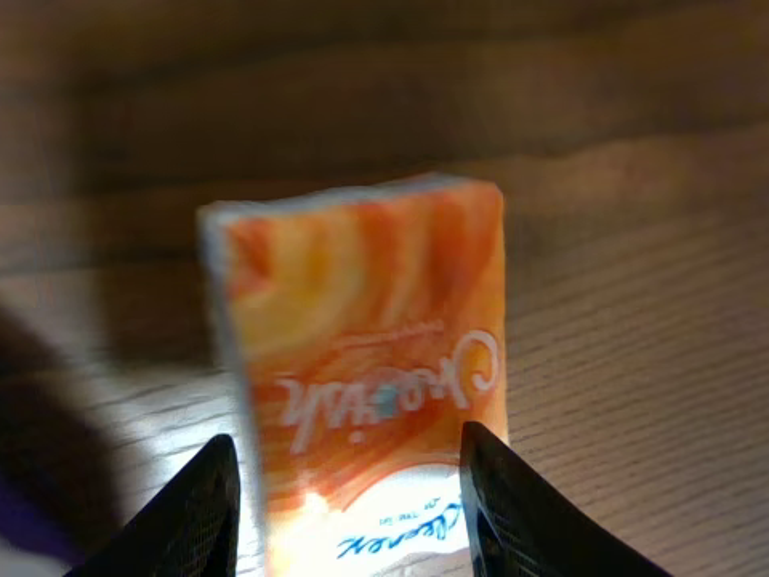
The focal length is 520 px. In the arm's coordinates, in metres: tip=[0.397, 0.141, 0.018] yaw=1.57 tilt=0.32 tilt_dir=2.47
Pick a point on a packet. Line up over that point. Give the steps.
Packet: pixel (358, 271)
Going straight down, the gripper lands at: (334, 474)
Gap right in the picture: about 0.005 m
Gap up in the picture: about 0.037 m
Picture right, in the arm's axes = (cos(yaw), sin(yaw)) = (cos(1.57), sin(1.57)) = (0.001, 1.000)
Picture up, in the arm's axes = (-sin(yaw), cos(yaw)) = (-1.000, 0.001)
Move = gap right * picture right + gap up * picture up = 0.005 * (0.001, 1.000) + 0.037 * (-1.000, 0.001) = (-0.037, 0.005) m
Goal = tip + move = (0.397, 0.141) + (-0.037, 0.005) = (0.360, 0.146) m
Distance to move = sqrt((-0.037)^2 + 0.005^2) = 0.037 m
Lined up already (within 0.02 m)? 0.037 >= 0.02, so no
